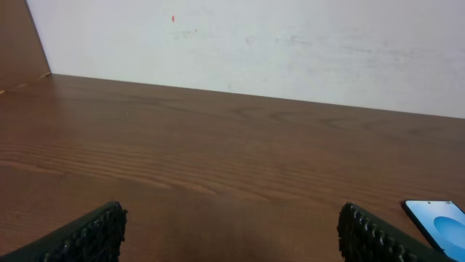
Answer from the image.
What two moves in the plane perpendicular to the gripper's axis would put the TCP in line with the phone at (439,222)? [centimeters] It's 26.5 cm to the right and 16.5 cm down.
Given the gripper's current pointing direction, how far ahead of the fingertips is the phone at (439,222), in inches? About 5.8 in along the axis.
